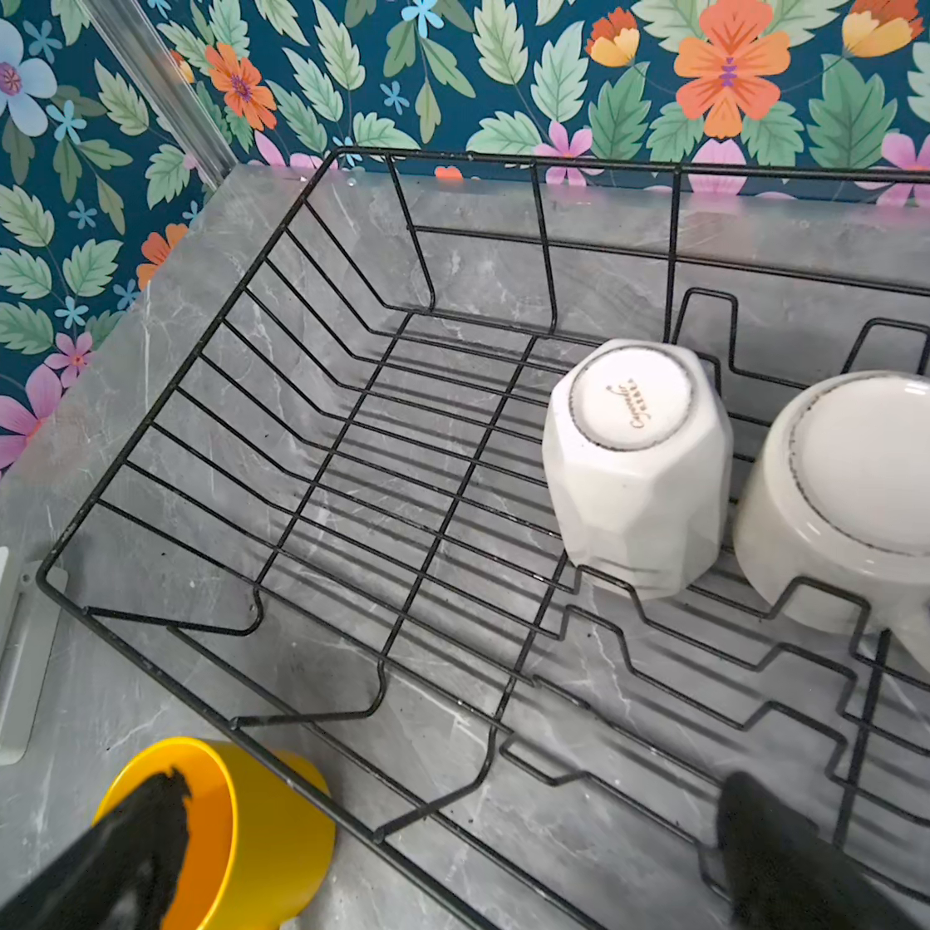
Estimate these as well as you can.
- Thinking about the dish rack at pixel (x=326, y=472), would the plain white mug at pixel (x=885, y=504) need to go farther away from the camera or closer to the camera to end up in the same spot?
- farther
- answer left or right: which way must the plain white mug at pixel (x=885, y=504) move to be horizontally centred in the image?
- left
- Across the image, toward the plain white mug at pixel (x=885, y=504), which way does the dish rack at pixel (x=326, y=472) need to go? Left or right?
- right
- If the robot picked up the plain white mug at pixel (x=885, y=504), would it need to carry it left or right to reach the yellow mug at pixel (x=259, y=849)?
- left
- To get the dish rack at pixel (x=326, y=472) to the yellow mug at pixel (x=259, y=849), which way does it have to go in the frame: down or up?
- down
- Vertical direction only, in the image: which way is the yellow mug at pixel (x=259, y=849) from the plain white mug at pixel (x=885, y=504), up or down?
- down
